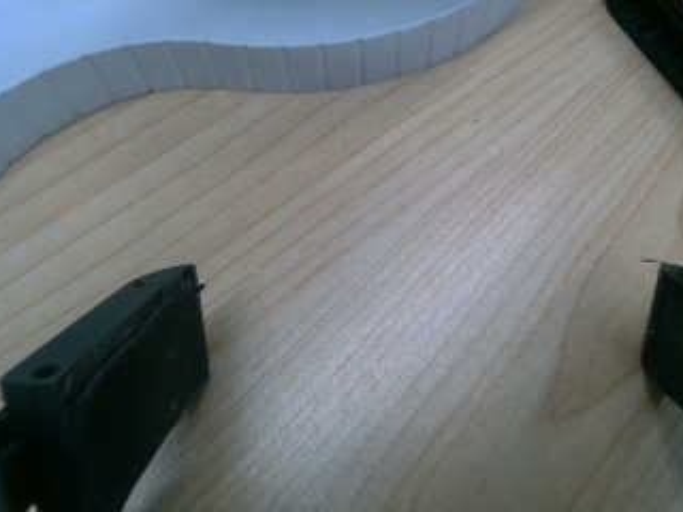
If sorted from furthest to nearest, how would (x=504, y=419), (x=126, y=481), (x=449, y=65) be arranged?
(x=449, y=65), (x=504, y=419), (x=126, y=481)

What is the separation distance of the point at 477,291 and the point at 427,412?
0.094ft

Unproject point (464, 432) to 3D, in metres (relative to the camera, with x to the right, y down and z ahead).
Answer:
(0.024, 0.034, 0.088)

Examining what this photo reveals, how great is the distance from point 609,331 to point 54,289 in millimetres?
123

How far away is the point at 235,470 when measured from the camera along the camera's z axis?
3.48 inches

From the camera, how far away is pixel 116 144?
0.127 metres

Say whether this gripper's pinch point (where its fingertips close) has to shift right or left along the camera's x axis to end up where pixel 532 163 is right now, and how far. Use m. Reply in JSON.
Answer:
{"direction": "right", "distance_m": 0.031}

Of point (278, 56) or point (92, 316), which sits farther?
point (278, 56)

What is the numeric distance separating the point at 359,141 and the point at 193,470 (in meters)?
0.084

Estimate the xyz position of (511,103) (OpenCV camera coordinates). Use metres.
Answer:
(0.047, -0.042, 0.125)

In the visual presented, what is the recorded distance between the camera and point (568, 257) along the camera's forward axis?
0.103 meters

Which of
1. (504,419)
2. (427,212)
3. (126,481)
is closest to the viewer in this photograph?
(126,481)

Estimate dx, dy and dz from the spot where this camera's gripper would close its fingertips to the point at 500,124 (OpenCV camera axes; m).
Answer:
(0.025, -0.043, 0.010)

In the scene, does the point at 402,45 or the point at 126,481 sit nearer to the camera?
the point at 126,481

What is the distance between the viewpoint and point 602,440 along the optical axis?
8.5cm

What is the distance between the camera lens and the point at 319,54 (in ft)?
0.401

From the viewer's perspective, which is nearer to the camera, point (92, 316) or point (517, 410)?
point (92, 316)

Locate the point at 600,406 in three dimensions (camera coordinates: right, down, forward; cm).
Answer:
(5.1, 3.0, 8.8)

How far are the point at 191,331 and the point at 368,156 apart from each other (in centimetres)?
6.3

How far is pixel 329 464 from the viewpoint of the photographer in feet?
0.287

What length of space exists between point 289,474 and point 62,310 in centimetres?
6.2

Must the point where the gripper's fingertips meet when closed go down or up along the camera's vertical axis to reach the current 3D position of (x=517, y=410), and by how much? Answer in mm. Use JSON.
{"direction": "down", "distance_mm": 23}

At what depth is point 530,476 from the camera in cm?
8.3

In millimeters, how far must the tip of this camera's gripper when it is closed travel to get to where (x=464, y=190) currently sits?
27

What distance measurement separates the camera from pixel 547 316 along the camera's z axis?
97 mm

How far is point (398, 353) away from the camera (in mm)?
96

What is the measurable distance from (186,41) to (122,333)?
0.089m
